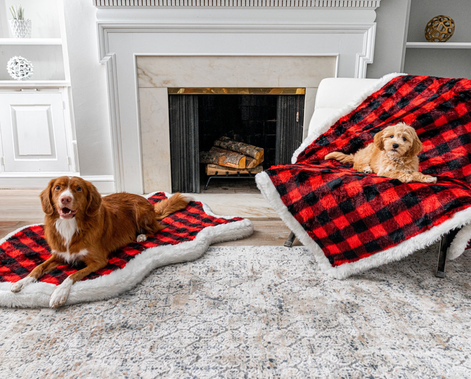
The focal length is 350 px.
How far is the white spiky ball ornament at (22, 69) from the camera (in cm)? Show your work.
Endpoints: (6, 68), (33, 68)
Physical size ≈ 23.5 cm
Apparent size = 33 - 6 = 27 px
Distance = focal length · physical size / apparent size = 350 · 23.5 / 27 = 304.6 cm
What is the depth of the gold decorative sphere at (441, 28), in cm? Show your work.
Endpoints: (424, 28), (454, 28)
Physical size ≈ 25.2 cm
Apparent size = 454 - 424 = 30 px
Distance = focal length · physical size / apparent size = 350 · 25.2 / 30 = 294.0 cm
